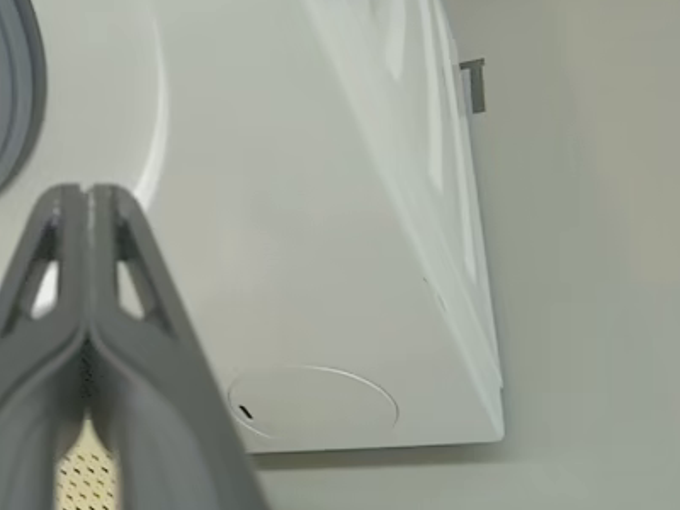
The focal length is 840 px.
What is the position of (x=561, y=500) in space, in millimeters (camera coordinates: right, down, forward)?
(130, 152, 598)

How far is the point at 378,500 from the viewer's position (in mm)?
627

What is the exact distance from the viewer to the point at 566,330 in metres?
0.682

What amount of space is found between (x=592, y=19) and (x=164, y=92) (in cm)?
62.3

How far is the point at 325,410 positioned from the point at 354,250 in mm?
157

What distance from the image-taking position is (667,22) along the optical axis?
88.1cm

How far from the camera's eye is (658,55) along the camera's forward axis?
856 millimetres

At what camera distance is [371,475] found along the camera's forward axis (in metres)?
0.643

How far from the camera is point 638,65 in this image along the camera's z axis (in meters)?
0.855

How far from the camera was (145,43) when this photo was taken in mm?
394

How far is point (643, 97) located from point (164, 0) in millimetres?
559

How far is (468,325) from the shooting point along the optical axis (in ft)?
1.787

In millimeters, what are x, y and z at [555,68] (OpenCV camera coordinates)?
(194, -179, 884)

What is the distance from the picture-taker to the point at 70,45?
399 millimetres

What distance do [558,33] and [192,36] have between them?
0.617m

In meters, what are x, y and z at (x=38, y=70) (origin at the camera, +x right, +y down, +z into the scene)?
(-0.153, -0.097, 0.411)
